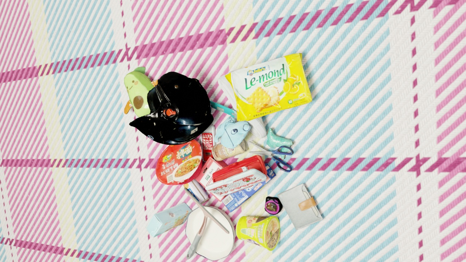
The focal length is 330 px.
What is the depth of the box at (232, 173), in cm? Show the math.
Edges: (205, 188), (265, 166)
Actual size ≈ 20.6 cm
Apparent size = √((265 - 205)² + (188 - 166)²) = 64 px
Depth = focal length · actual size / apparent size = 330 · 20.6 / 64 = 106.2 cm
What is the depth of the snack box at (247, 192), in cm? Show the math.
Edges: (226, 206), (272, 169)
Actual size ≈ 20.3 cm
Apparent size = √((272 - 226)² + (206 - 169)²) = 59 px
Depth = focal length · actual size / apparent size = 330 · 20.3 / 59 = 113.5 cm
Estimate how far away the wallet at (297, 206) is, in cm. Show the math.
Edges: (291, 188), (310, 224)
Actual size ≈ 13.3 cm
Apparent size = √((310 - 291)² + (224 - 188)²) = 41 px
Depth = focal length · actual size / apparent size = 330 · 13.3 / 41 = 107.0 cm
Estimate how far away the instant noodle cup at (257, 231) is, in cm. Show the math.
Edges: (235, 233), (280, 233)
Actual size ≈ 14.9 cm
Apparent size = 280 - 235 = 45 px
Depth = focal length · actual size / apparent size = 330 · 14.9 / 45 = 109.3 cm
